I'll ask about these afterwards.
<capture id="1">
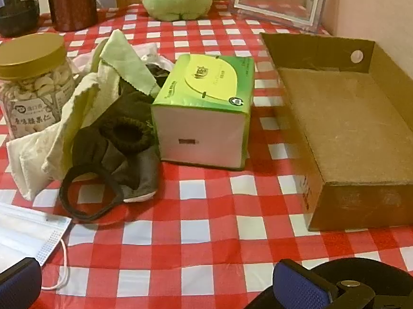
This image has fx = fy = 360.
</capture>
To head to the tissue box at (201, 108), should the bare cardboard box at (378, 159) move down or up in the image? Up
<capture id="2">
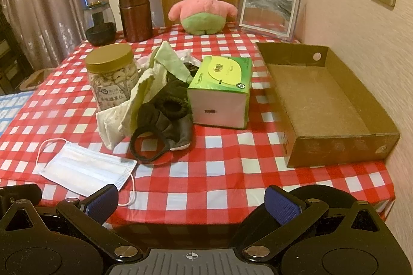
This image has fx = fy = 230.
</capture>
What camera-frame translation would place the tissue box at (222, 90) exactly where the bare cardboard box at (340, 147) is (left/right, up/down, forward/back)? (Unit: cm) Right: 17.0cm, down: 8.6cm and back: 5.8cm
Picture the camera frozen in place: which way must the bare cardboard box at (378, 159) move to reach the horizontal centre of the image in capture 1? Left
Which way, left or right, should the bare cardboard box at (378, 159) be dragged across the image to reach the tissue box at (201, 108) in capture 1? Left
